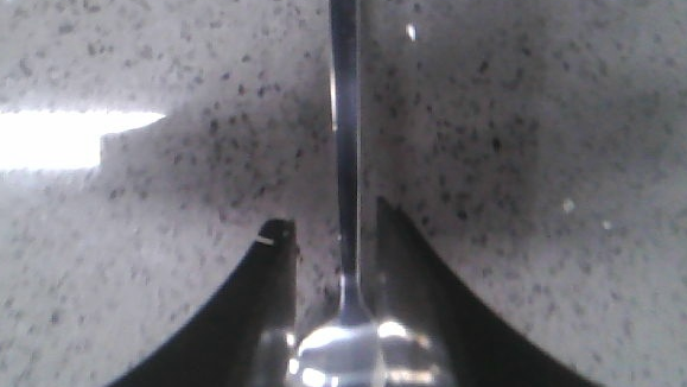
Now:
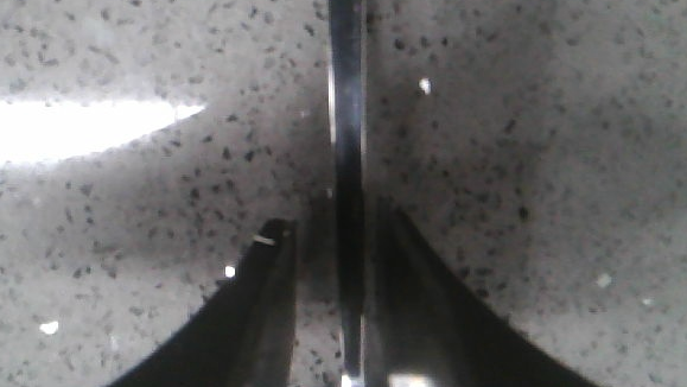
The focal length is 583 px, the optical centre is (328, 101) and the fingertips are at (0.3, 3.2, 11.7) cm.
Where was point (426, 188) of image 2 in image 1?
[412, 121]
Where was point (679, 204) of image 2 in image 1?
[632, 138]
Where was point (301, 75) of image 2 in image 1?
[305, 20]
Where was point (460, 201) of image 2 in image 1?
[442, 132]
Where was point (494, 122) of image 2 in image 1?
[469, 63]
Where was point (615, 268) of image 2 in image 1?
[577, 194]
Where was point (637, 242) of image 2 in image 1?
[596, 171]
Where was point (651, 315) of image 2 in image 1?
[611, 237]
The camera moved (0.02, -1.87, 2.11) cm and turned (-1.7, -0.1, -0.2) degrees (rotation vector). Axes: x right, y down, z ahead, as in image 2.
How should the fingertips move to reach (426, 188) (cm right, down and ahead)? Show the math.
In image 1: (412, 121)
Lens distortion: small
Without the rotation = (412, 121) rotated by (1.7, 0.1, 0.2) degrees = (413, 104)
Disparity in y = 104 − 188 = -84 px
Pixels from centre = 104 − 101 = 3 px
Depth = (focal length × move down − pixels from centre × move ahead) ÷ disparity = (583 × (-1.87) − 3 × 2.11) ÷ (-84) = (-1090.21 − 6.33) ÷ (-84) = -1096.54 ÷ (-84) = 13.1 cm
Right of the camera = (x − centre x) × depth ÷ focal length = (426 − 328) × 13.1 ÷ 583 = 2.2 cm
Down from the camera = (y − centre y) × depth ÷ focal length = (188 − 101) × 13.1 ÷ 583 = 2.0 cm
Offset = (right, down, depth) − fingertips = (2.2, 2.0, 13.1) − (0.3, 3.2, 11.7) = (1.9, -1.2, 1.4) cm
Is that point where the fingertips would close? no
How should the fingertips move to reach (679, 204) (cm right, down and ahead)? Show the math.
In image 1: (632, 138)
Lens distortion: small
Without the rotation = (632, 138) rotated by (1.7, 0.1, 0.2) degrees = (633, 122)
Disparity in y = 122 − 204 = -82 px
Pixels from centre = 122 − 101 = 21 px
Depth = (focal length × move down − pixels from centre × move ahead) ÷ disparity = (583 × (-1.87) − 21 × 2.11) ÷ (-82) = (-1090.21 − 44.31) ÷ (-82) = -1134.52 ÷ (-82) = 13.8 cm
Right of the camera = (x − centre x) × depth ÷ focal length = (679 − 328) × 13.8 ÷ 583 = 8.3 cm
Down from the camera = (y − centre y) × depth ÷ focal length = (204 − 101) × 13.8 ÷ 583 = 2.4 cm
Offset = (right, down, depth) − fingertips = (8.3, 2.4, 13.8) − (0.3, 3.2, 11.7) = (8.0, -0.8, 2.1) cm
Is that point where the fingertips would close? no
